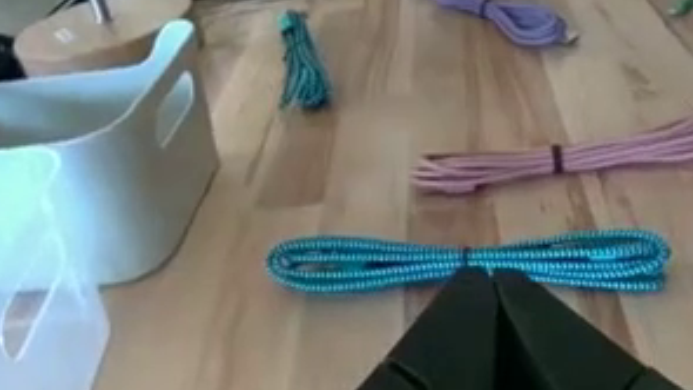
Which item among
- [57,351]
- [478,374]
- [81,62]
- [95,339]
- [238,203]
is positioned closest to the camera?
[478,374]

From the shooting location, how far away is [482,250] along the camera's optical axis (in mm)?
324

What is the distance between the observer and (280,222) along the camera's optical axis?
0.40 m

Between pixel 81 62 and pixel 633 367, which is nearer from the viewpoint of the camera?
pixel 633 367

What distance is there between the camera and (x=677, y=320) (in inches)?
11.14

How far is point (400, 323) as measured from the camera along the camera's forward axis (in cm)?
31.4

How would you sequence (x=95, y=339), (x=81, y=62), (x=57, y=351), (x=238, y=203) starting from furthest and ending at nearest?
1. (x=81, y=62)
2. (x=238, y=203)
3. (x=95, y=339)
4. (x=57, y=351)

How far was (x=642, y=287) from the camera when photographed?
297mm

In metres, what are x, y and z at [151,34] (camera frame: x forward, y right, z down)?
(0.590, -0.146, -0.122)

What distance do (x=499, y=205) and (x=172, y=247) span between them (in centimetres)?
16.4

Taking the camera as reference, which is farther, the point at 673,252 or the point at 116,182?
the point at 116,182

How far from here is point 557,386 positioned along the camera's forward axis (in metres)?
0.07

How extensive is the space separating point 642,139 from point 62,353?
0.936ft

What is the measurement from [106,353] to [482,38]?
0.34 metres

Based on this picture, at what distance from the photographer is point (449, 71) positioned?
0.51m

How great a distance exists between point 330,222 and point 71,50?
30.4 centimetres

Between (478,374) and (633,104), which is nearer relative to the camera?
(478,374)

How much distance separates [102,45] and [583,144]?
367 millimetres

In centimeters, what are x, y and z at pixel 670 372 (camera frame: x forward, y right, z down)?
(26.4, 11.7, 6.4)

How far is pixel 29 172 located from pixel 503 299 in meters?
0.28

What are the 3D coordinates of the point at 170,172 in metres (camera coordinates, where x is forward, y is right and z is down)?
(0.386, -0.086, -0.011)

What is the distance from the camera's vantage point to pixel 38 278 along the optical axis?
306mm

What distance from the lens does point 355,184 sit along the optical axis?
0.41 m
